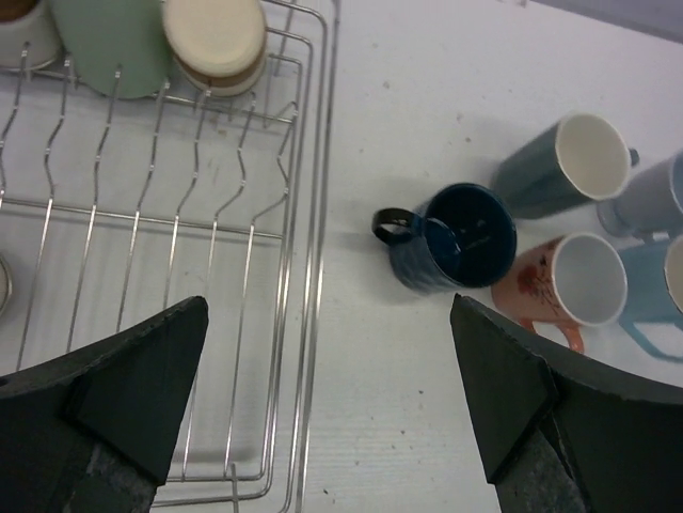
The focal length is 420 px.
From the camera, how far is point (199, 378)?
34.2 centimetres

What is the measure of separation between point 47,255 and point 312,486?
0.939 ft

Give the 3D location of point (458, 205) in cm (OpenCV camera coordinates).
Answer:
(10.0, -4.9, 37.9)

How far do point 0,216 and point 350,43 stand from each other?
355mm

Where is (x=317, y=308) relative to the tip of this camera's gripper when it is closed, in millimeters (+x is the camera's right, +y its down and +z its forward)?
(-20, 20, 231)

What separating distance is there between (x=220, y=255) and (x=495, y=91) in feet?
1.193

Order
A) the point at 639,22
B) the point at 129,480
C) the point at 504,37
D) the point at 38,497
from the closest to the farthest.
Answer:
the point at 38,497, the point at 129,480, the point at 504,37, the point at 639,22

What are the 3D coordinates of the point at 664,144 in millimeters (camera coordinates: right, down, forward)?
(424, -154, 551)

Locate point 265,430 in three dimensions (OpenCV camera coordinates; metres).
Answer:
(-0.070, 0.143, 0.349)

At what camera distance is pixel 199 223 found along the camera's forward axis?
1.185 feet

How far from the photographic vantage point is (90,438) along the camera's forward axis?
0.293 feet

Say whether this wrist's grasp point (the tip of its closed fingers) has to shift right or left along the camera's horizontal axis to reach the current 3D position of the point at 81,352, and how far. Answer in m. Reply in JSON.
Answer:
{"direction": "left", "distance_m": 0.058}

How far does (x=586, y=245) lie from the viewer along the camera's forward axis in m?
0.363

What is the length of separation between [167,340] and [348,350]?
0.268m

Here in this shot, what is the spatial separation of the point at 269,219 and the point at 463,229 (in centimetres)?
18.6

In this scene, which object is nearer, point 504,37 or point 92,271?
point 92,271

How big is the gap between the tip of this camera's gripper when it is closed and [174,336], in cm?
5.0

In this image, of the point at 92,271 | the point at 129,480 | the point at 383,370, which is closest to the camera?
the point at 129,480

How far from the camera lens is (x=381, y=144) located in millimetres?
427

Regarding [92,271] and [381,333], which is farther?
[381,333]

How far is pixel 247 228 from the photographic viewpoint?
37.4 cm

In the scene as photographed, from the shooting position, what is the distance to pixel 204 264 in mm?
358

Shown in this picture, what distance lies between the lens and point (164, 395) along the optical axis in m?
0.122

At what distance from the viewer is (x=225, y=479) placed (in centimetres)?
33.2

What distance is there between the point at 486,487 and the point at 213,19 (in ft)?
1.489

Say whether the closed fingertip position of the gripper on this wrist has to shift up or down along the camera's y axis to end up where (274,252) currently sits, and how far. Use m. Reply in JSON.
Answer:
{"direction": "up", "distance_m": 0.031}
